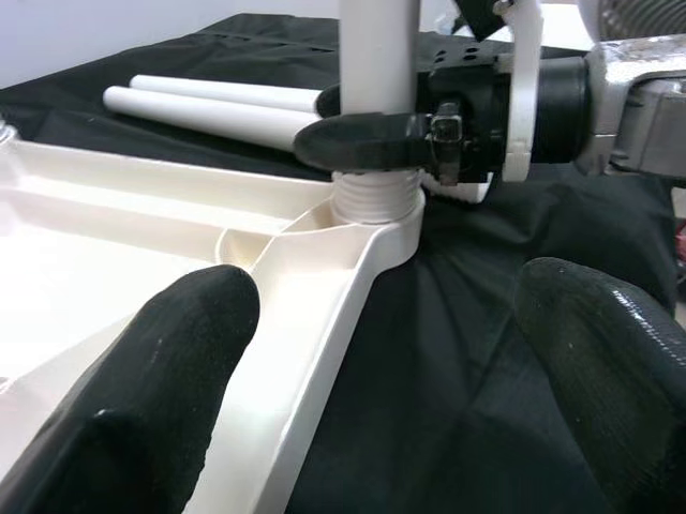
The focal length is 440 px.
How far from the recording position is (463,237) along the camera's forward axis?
0.265 metres

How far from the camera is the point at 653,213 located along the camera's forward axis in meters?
0.264

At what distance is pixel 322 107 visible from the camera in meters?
0.237

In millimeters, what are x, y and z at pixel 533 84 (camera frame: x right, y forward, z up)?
(78, 179, 70)

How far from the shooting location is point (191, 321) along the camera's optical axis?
0.072m

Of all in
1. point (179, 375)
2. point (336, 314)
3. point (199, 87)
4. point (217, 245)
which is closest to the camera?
point (179, 375)

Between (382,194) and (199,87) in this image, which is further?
(199,87)

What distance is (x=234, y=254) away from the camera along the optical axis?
0.231 meters

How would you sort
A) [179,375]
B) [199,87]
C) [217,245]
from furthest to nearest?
[199,87] > [217,245] > [179,375]

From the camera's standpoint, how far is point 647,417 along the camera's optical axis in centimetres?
6.1

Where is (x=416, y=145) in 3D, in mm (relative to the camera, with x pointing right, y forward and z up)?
(31, 188, 47)

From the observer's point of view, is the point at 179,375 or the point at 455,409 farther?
the point at 455,409

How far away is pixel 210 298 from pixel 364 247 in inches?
5.62

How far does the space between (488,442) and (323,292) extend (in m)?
0.098

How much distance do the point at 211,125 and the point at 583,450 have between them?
13.82 inches

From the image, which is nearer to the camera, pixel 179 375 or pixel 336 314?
pixel 179 375

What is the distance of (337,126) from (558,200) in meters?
0.163

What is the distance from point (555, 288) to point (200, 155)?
0.331 meters

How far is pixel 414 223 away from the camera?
0.767 ft

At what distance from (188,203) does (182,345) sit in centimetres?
22.3

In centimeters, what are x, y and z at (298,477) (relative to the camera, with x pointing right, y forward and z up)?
(-1.7, 16.3, -8.4)

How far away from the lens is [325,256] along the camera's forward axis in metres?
0.220

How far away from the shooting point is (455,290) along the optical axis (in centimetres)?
23.7
